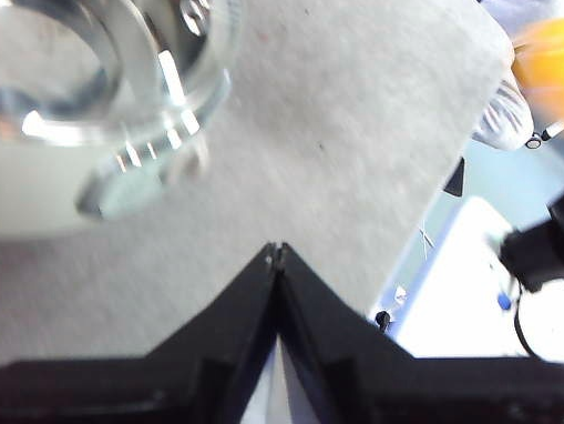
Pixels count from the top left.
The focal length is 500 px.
(1) fingertips to the pot at (12,192) under 23 cm?
A) Yes
B) No
Solution: A)
